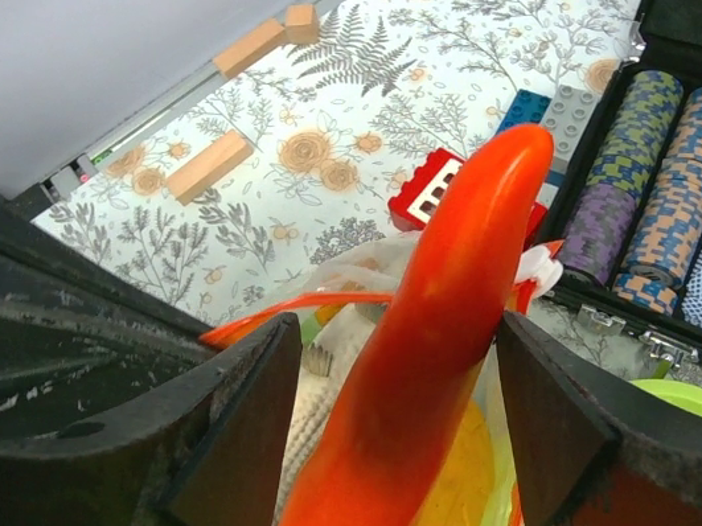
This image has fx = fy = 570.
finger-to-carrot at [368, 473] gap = 1.5 inches
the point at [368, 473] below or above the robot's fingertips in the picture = below
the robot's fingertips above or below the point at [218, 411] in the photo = above
